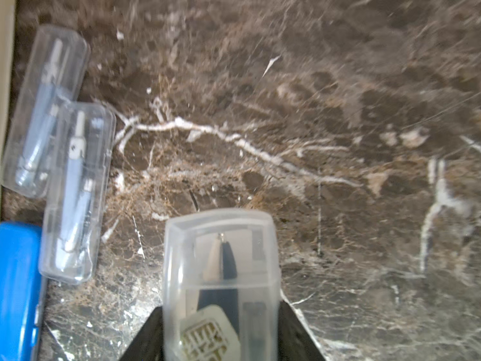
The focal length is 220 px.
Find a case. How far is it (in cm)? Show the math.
Location: (61, 50)
Opposite edges: (19, 193), (67, 29)
Size in the image = √((67 - 19)² + (193 - 29)²) = 171 px
Real size ≈ 14.3 cm
Distance = focal length × real size / size in the image = 220 × 14.3 / 171 = 18.4 cm
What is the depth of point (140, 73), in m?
0.186
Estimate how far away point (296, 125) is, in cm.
16.1
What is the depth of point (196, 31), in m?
0.178
